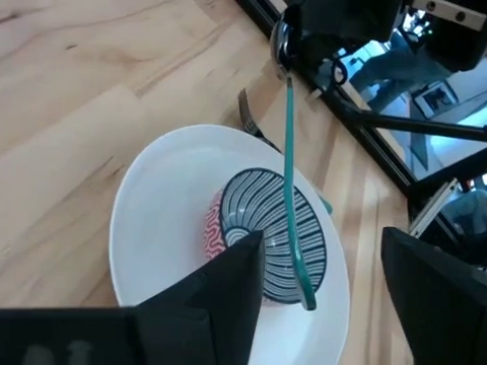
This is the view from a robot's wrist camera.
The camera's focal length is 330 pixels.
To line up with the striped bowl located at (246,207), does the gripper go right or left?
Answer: Left.
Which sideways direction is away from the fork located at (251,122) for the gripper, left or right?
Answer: Right.
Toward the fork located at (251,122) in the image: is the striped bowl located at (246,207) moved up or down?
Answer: Up.
